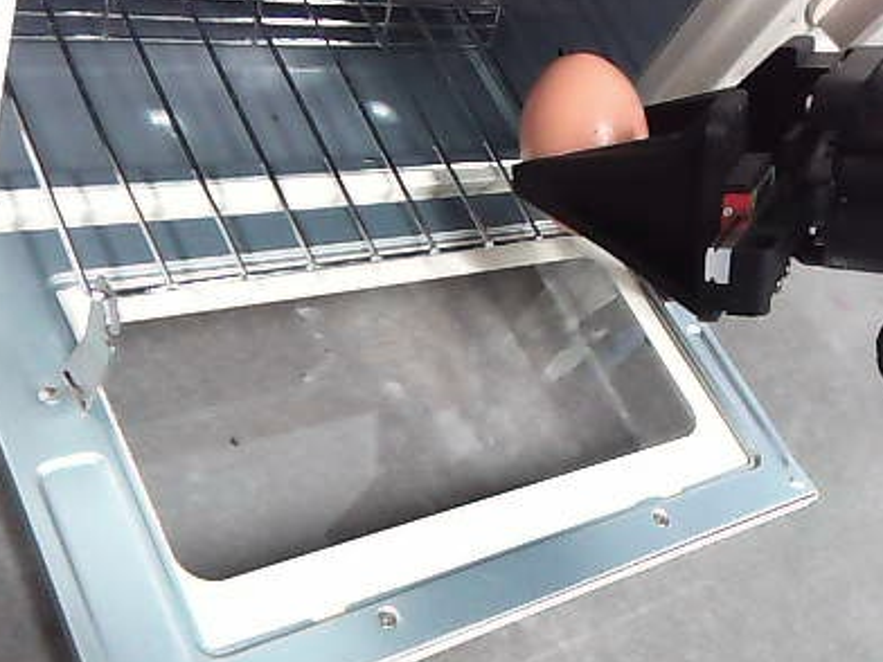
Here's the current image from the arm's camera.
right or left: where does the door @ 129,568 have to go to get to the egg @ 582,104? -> Right
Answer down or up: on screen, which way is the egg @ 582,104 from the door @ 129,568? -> Up
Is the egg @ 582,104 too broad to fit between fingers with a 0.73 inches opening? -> Yes
